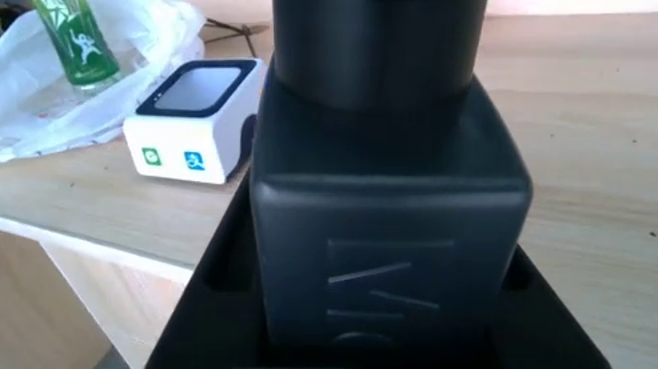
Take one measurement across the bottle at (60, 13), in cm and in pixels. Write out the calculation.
Real size ≈ 5.8 cm
Endpoints: (44, 22), (85, 1)
Apparent size = √((85 − 44)² + (22 − 1)²) = 46 px
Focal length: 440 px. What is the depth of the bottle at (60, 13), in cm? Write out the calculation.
Depth = focal length × real size / apparent size = 440 × 5.8 / 46 = 55.5 cm
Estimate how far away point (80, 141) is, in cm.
46.5
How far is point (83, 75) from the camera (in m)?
0.594
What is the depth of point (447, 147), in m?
0.063
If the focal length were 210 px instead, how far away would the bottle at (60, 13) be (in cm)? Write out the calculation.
Depth = focal length × real size / apparent size = 210 × 5.8 / 46 = 26.5 cm
